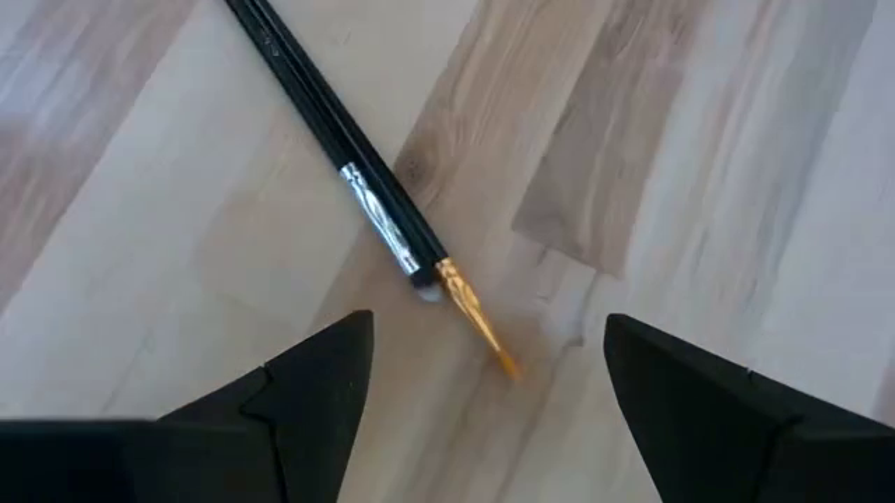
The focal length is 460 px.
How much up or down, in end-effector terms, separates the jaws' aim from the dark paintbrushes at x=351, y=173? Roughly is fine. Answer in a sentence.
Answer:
Offset is 3 centimetres up.
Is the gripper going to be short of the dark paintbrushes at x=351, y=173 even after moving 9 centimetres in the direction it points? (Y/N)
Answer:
N
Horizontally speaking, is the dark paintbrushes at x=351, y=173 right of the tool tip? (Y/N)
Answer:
N
